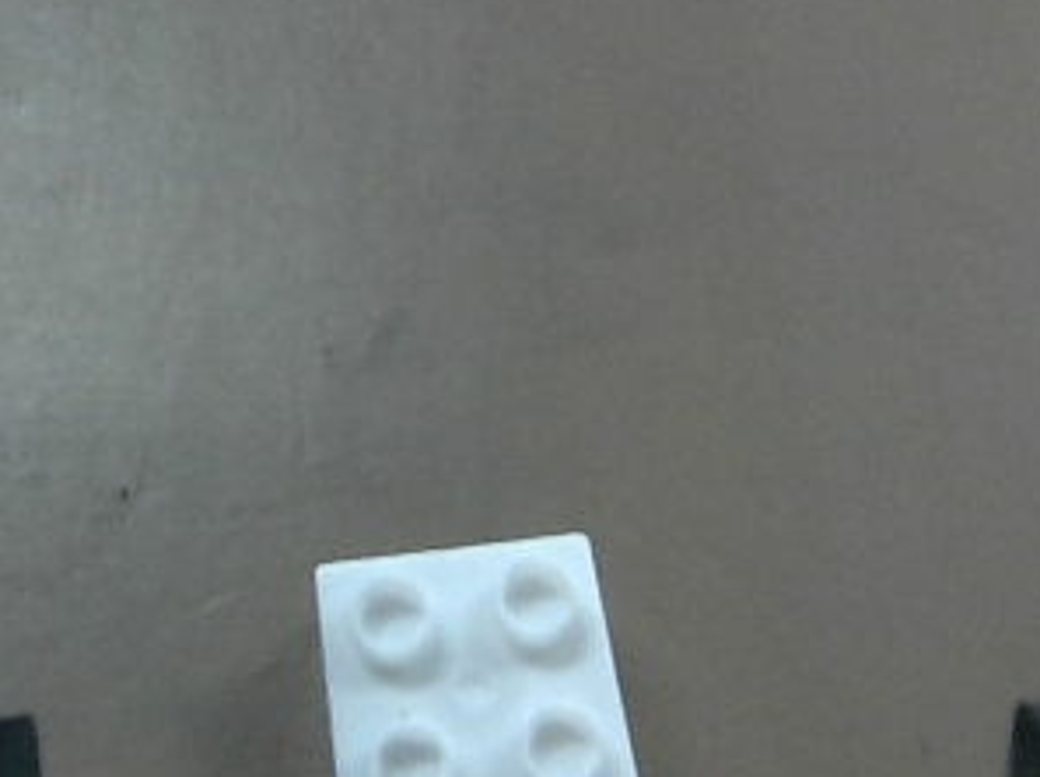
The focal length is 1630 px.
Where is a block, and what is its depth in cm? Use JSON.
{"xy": [484, 757], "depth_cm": 17.1}
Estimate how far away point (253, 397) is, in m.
0.215
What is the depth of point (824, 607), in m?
0.201
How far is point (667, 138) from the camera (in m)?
0.238
